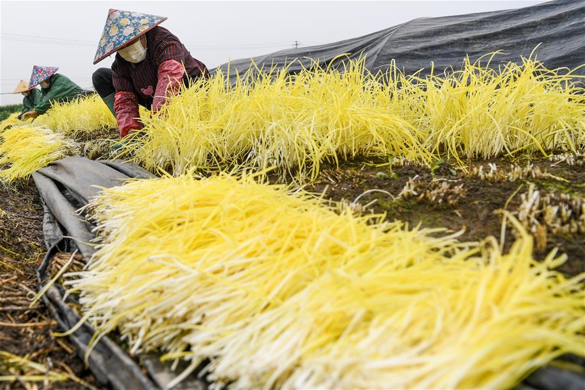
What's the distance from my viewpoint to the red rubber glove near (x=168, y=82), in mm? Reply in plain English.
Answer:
The distance from the camera to the red rubber glove near (x=168, y=82) is 2230 millimetres.
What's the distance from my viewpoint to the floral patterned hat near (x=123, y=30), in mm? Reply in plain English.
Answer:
The distance from the camera to the floral patterned hat near (x=123, y=30) is 2184 millimetres.
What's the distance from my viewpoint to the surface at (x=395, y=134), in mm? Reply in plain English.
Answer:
The distance from the camera to the surface at (x=395, y=134) is 1660 millimetres.
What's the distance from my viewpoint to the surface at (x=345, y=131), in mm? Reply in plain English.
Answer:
The distance from the camera to the surface at (x=345, y=131) is 1650 millimetres.
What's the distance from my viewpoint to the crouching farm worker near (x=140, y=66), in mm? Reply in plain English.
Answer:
The distance from the camera to the crouching farm worker near (x=140, y=66) is 2405 millimetres.
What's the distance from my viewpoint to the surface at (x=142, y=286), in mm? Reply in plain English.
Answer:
The distance from the camera to the surface at (x=142, y=286) is 1035 millimetres.
